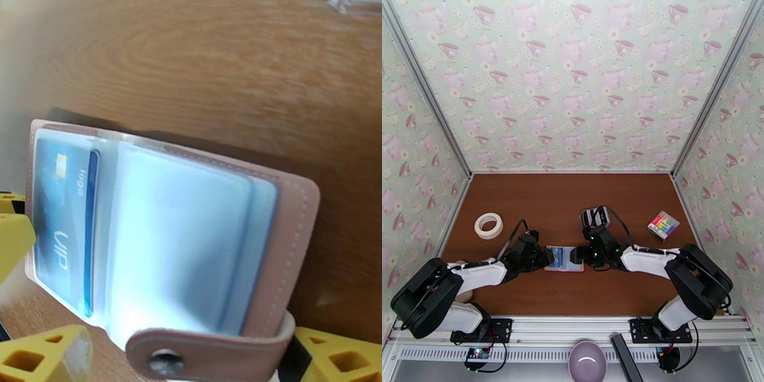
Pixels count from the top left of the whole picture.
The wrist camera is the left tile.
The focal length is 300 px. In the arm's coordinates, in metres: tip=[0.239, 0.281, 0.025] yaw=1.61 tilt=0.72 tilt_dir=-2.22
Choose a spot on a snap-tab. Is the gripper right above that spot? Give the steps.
Snap-tab: at (162, 356)
Going straight down, the gripper lands at: (203, 334)
Offset right in the image ≈ 0.003 m
Offset up in the image ≈ 0.005 m, after correcting for the viewing angle (in raw pixels, the point is below the landing spot)
Image right, in the arm's axes = (cos(yaw), sin(yaw)) = (cos(1.61), sin(1.61)) = (-0.039, 0.999)
Image up, in the arm's axes = (-sin(yaw), cos(yaw)) = (-0.999, -0.039)
Move = offset right × image right + offset up × image up = 0.003 × (-0.039, 0.999) + 0.005 × (-0.999, -0.039) = (-0.005, 0.003) m
New position = tip + move = (0.239, 0.281) + (-0.005, 0.003) = (0.234, 0.284) m
Distance to move = √((-0.005)² + 0.003²) = 0.006 m
Lined up (within 0.02 m)? 0.006 < 0.02, so yes
